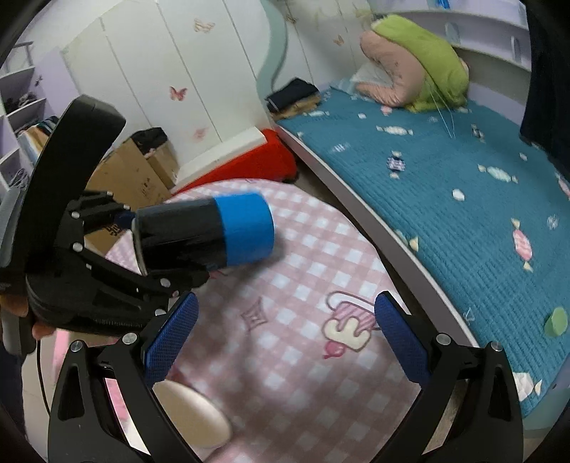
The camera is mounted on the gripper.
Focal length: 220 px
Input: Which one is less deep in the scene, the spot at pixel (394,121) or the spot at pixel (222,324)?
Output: The spot at pixel (222,324)
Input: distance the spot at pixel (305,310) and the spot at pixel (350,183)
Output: 60.3 centimetres
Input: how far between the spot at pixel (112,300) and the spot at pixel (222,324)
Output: 11.4 centimetres
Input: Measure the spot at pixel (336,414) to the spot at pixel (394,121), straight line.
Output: 111.3 centimetres
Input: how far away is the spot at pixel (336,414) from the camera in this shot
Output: 10.5 centimetres
